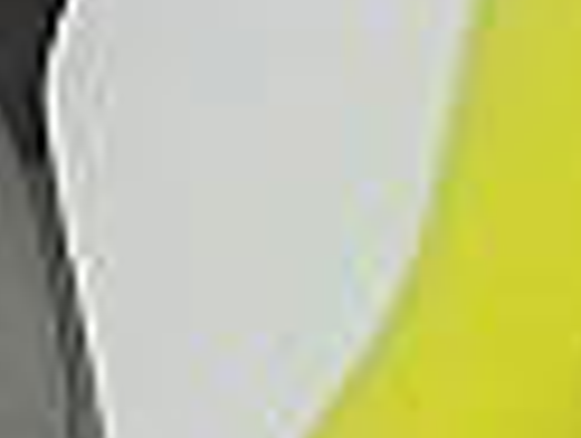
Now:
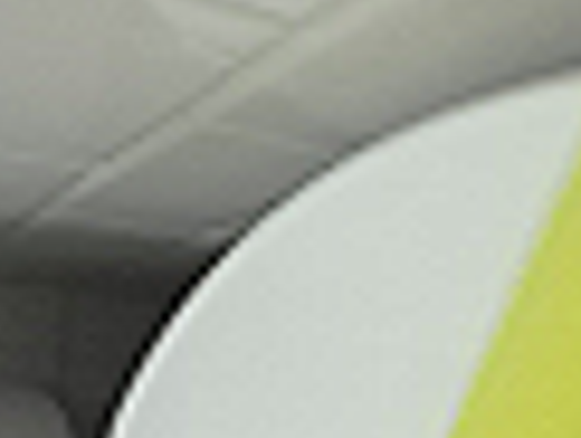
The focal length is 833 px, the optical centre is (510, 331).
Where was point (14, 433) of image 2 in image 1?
out of view
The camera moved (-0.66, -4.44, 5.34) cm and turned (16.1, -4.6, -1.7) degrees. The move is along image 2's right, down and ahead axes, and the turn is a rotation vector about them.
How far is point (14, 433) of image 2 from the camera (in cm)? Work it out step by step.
In image 1: out of view, so can't triangulate
Depth by eye ~ 40.0 cm
